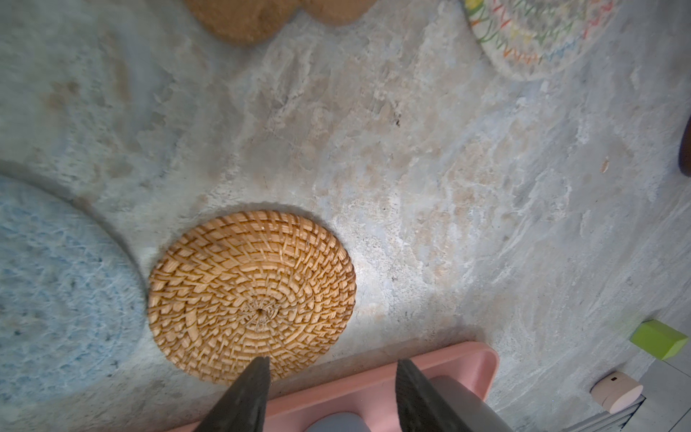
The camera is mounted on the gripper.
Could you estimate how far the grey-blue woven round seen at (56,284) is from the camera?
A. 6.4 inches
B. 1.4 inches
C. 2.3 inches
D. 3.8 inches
D. 3.8 inches
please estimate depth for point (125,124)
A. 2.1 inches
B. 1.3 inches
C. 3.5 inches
C. 3.5 inches
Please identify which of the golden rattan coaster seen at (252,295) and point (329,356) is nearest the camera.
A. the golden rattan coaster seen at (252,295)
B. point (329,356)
A. the golden rattan coaster seen at (252,295)
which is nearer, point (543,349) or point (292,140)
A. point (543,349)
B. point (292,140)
B. point (292,140)
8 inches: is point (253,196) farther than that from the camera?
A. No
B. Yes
A. No
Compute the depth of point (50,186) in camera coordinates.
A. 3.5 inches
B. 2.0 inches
A. 3.5 inches
